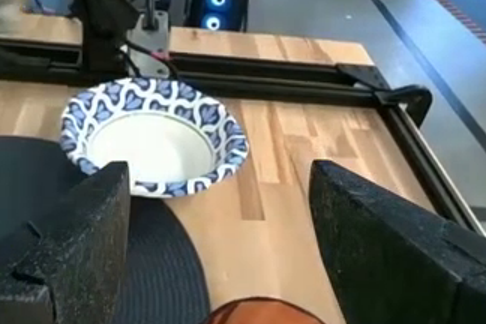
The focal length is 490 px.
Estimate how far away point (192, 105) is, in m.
0.554
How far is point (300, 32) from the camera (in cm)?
276.6
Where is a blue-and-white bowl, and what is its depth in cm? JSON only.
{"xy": [153, 143], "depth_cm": 53.5}
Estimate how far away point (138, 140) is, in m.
0.533
